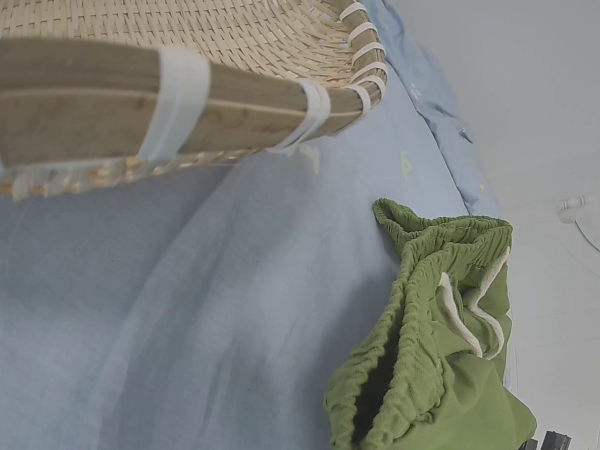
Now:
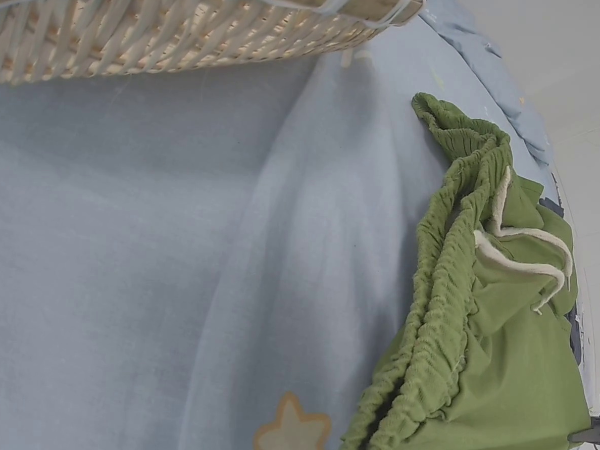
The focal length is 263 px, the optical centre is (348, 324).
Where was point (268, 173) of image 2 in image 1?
[146, 306]
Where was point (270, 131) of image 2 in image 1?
[162, 244]
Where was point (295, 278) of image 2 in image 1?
[164, 437]
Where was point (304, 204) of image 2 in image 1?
[186, 345]
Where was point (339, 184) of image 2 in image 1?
[237, 312]
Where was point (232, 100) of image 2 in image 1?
[123, 198]
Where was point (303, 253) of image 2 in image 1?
[177, 407]
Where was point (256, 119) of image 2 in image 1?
[147, 228]
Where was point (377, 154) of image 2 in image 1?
[298, 265]
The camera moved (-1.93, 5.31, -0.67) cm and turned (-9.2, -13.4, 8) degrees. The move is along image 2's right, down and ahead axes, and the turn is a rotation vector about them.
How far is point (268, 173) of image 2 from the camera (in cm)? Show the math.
Same point in image 1: (146, 306)
Lens distortion: too large to triangulate
Estimated depth ≈ 10.1 cm
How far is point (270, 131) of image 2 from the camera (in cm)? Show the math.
Same point in image 1: (162, 244)
Lens distortion: too large to triangulate
Estimated depth ≈ 10.3 cm
